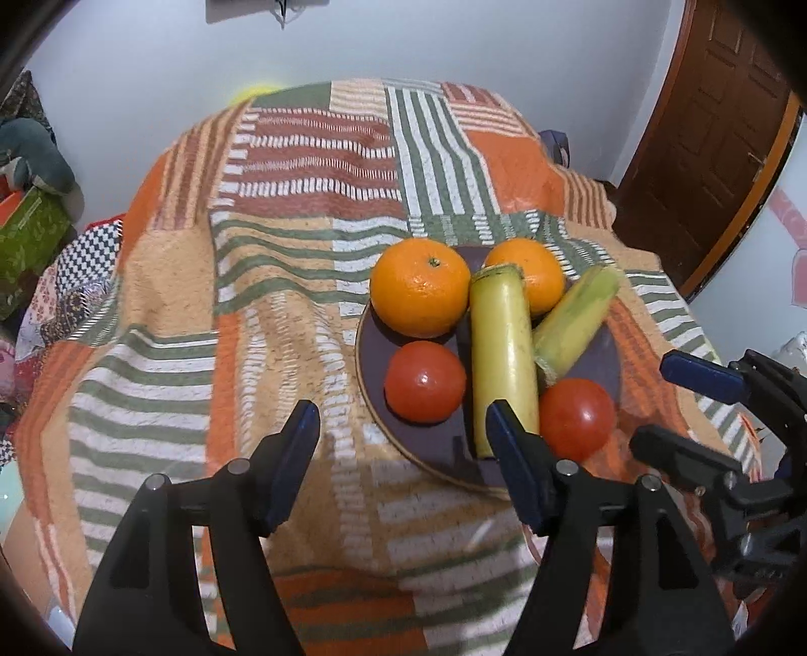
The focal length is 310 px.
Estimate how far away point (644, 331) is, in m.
0.230
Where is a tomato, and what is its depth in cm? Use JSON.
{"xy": [424, 381], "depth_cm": 15.7}
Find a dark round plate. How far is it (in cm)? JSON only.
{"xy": [441, 447], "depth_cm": 16.3}
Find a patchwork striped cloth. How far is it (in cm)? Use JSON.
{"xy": [258, 226], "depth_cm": 23.7}
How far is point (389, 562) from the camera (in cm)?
12.2
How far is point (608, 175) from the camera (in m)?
1.614
